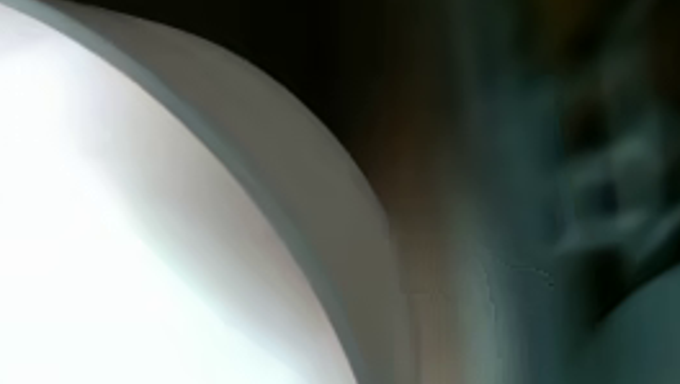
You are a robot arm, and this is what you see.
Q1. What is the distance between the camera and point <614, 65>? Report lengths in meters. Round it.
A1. 0.20

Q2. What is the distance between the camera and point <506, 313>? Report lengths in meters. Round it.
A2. 0.21

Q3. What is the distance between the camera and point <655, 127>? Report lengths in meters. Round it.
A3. 0.20

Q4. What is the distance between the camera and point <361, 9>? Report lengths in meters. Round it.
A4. 0.21

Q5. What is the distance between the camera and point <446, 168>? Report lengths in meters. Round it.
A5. 0.21

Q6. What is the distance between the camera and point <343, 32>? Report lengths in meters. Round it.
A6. 0.21

